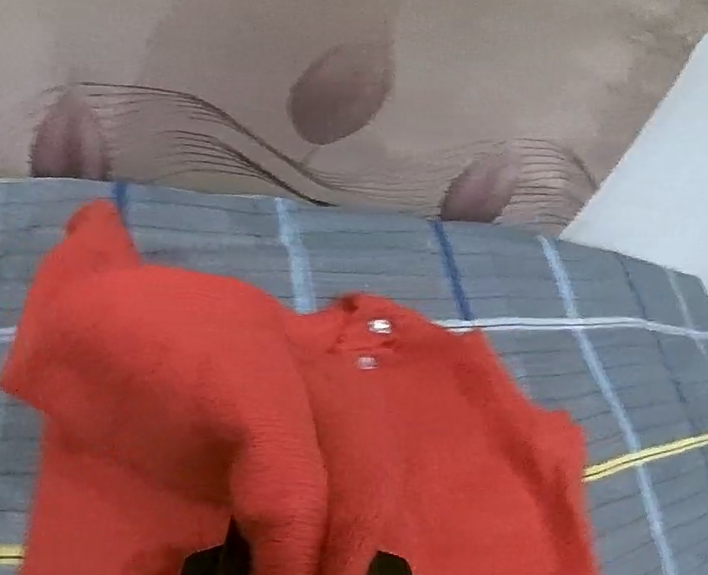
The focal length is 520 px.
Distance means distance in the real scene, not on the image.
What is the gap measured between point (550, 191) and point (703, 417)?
0.770 feet

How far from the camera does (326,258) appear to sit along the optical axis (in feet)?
1.023

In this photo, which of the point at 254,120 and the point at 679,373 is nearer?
the point at 254,120

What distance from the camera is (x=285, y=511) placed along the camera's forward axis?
0.082 meters

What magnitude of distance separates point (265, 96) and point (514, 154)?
0.592 feet

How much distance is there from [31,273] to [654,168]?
1.520ft

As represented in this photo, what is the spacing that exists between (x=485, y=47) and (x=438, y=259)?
0.143 meters

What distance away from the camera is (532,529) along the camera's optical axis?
215 millimetres

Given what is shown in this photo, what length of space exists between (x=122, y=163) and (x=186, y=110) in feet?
0.181

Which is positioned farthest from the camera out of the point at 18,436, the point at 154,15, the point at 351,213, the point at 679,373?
the point at 679,373

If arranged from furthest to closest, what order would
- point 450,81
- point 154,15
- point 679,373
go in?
point 679,373, point 450,81, point 154,15

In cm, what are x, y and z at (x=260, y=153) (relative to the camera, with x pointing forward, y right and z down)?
(30.6, -5.5, -8.3)

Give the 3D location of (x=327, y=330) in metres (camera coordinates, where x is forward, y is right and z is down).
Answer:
(0.270, -0.014, 0.022)

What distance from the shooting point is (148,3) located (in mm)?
215

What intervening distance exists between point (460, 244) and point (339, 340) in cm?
13.6

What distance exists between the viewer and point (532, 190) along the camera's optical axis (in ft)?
1.271

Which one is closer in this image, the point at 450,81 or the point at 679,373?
the point at 450,81

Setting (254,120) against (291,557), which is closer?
(291,557)

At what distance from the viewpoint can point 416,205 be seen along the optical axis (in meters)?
0.376

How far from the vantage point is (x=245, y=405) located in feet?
0.318

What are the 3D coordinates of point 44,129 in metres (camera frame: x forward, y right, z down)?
(0.259, -0.177, -0.102)

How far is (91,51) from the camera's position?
22.9 cm

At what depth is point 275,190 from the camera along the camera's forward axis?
33.3 centimetres
